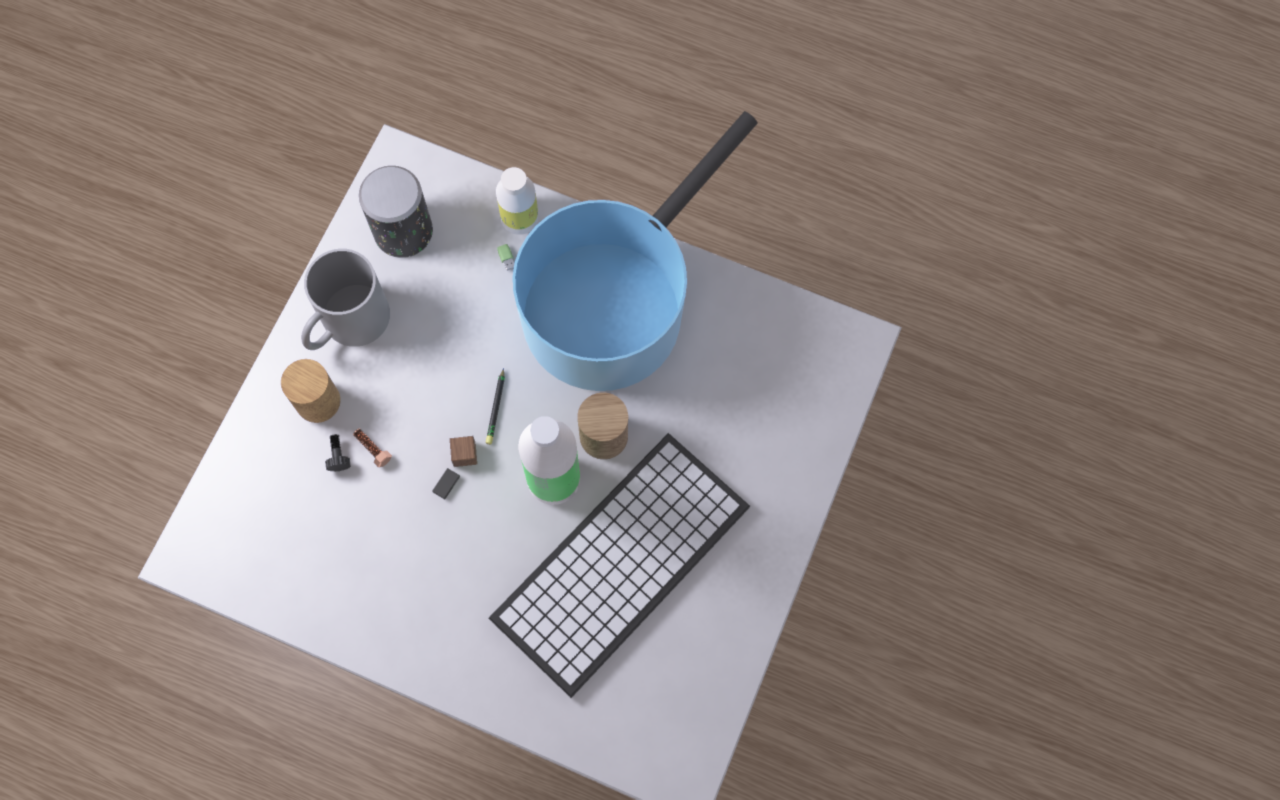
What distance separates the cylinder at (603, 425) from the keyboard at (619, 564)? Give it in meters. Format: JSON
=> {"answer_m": 0.16}
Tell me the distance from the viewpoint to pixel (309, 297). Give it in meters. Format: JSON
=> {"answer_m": 1.62}
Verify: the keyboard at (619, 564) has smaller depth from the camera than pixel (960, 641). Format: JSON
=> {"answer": true}
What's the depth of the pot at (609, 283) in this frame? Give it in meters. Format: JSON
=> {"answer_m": 1.74}
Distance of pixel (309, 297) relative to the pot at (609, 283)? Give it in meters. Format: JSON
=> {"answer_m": 0.36}
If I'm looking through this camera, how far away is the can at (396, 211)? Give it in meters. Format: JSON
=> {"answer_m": 1.65}
